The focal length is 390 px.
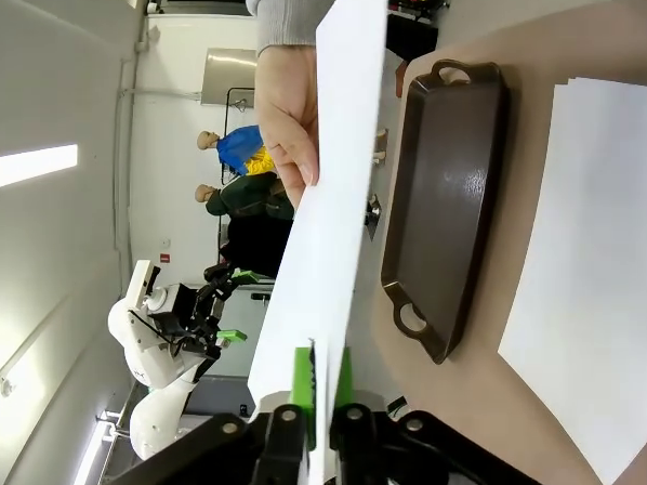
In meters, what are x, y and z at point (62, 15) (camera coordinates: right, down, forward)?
(-1.849, -1.631, 2.003)

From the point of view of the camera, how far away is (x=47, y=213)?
233.8 centimetres

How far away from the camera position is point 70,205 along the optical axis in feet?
8.885

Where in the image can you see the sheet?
(333, 200)

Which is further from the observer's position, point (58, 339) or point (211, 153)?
point (211, 153)

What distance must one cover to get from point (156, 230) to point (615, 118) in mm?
4387

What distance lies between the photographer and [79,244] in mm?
2896

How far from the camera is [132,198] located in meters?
3.963

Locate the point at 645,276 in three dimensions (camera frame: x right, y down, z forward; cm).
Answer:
(23.7, 2.3, 21.8)

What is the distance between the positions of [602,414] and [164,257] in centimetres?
444.3

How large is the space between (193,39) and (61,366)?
3.341 metres

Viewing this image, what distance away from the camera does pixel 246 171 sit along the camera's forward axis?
10.684ft

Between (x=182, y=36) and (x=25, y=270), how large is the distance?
9.268 ft

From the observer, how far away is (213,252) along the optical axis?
13.964 ft

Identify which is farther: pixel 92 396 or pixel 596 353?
pixel 92 396

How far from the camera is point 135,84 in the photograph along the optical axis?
3.628 metres

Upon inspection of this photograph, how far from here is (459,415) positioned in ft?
1.526

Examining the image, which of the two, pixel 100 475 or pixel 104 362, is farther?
pixel 104 362
